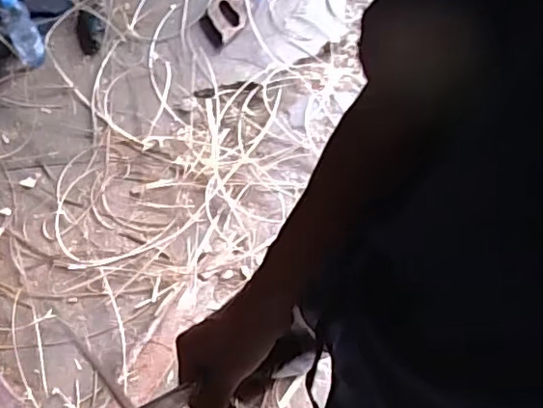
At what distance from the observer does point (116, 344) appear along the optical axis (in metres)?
1.301

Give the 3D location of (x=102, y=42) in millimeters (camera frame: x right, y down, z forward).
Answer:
(-442, -416, 1539)

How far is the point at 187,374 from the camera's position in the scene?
0.500m

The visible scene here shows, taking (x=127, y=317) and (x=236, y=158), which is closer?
(x=127, y=317)

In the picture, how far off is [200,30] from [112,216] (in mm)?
537

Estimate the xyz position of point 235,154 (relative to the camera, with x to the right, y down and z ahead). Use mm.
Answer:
(-94, -119, 1477)

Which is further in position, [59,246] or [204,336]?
[59,246]

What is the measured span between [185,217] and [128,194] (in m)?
0.148

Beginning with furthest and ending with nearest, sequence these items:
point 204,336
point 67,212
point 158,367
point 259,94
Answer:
1. point 259,94
2. point 67,212
3. point 158,367
4. point 204,336

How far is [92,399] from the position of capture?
1260 millimetres

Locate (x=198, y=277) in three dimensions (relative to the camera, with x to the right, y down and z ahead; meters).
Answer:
(-0.169, 0.164, 1.327)

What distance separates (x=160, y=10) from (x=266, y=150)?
18.92 inches

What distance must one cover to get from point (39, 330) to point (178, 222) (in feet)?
1.324

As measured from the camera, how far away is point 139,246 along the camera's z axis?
1.391 m

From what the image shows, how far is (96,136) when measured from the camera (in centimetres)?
145.6

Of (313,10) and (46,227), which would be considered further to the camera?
(313,10)

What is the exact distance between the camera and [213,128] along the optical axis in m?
1.513

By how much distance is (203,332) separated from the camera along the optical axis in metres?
0.505

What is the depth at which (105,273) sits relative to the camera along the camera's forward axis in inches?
53.42

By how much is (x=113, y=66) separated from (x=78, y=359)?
74.1 cm

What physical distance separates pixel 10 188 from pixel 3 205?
4.6 cm

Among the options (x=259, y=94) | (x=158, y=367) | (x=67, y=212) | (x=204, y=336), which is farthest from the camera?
(x=259, y=94)

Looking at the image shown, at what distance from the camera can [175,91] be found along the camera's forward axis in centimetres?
151.4
